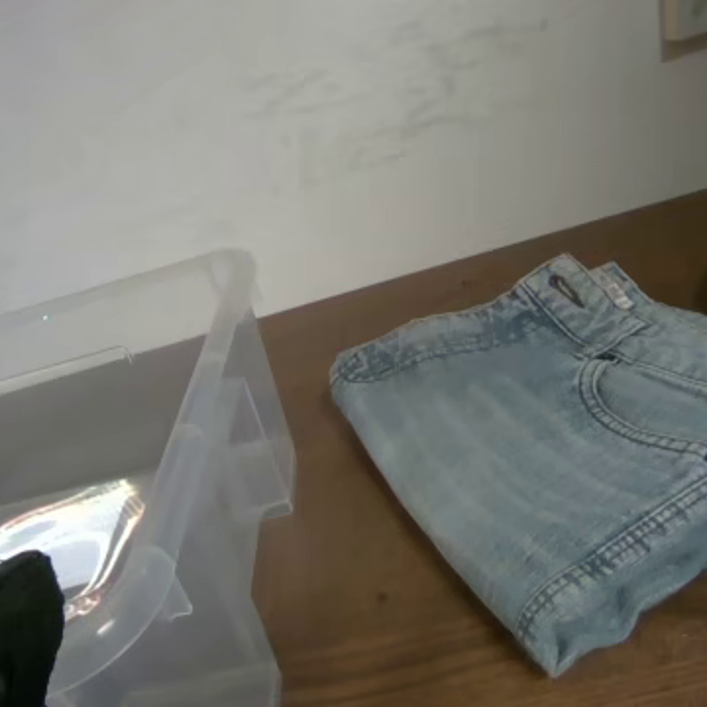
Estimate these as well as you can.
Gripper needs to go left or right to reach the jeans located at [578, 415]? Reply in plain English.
With the gripper as reference, the jeans located at [578, 415] sit to the right.
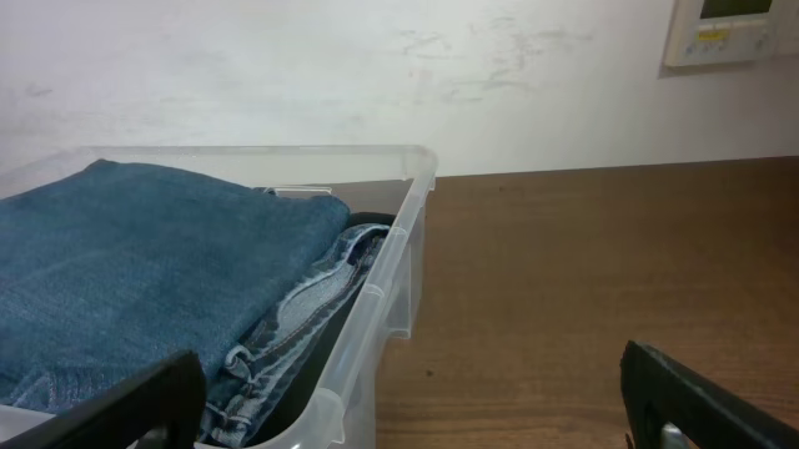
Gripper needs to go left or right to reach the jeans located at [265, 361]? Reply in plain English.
With the gripper as reference, the jeans located at [265, 361] sit to the left.
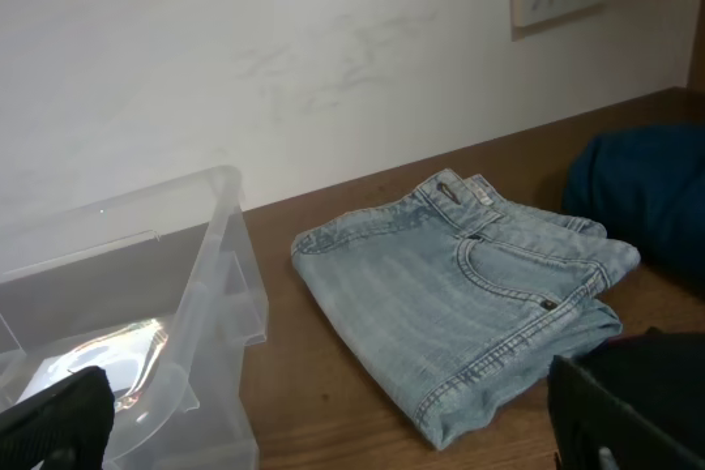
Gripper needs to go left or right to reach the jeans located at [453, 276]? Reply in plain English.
With the gripper as reference, the jeans sit to the right.
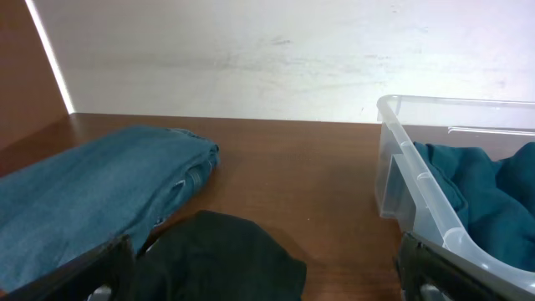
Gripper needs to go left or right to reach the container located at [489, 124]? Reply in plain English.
With the gripper as reference, the container sits to the right.
